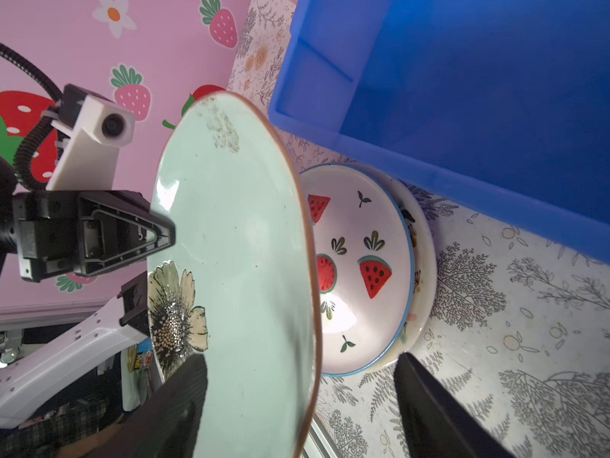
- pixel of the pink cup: pink cup not found
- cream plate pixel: [424, 254]
